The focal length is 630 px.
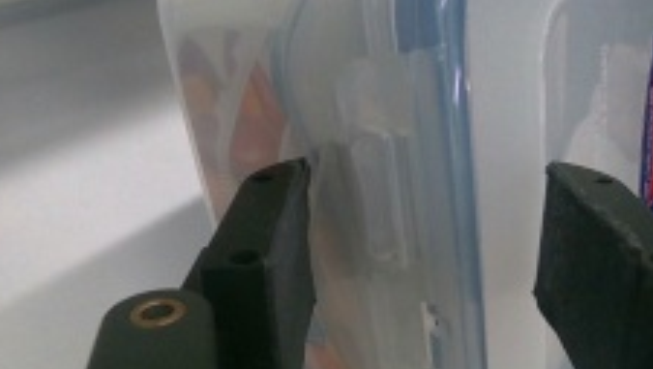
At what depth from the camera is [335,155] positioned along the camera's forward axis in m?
0.114

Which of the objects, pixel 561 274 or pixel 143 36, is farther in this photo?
pixel 143 36

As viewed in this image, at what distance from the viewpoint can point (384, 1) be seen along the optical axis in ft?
0.313

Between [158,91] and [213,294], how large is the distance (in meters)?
0.143

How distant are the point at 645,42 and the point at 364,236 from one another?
0.394 feet

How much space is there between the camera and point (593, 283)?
8.9cm

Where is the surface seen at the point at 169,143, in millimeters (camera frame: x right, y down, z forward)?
(-48, -12, 204)

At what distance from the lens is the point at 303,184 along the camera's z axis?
0.363ft

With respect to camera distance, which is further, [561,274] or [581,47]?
[581,47]

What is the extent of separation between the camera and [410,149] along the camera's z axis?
0.326ft

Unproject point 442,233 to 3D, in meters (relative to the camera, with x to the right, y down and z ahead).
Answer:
(0.019, 0.008, 0.101)

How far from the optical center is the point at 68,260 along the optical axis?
17.3 cm

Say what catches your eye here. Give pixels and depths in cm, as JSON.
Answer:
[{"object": "container", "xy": [555, 24], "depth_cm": 13.7}]

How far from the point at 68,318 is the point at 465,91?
12.2 centimetres

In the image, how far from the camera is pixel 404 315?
11.6cm

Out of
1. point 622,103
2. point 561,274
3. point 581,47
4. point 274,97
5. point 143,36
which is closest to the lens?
point 561,274

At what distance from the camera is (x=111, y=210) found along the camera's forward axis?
0.185 meters
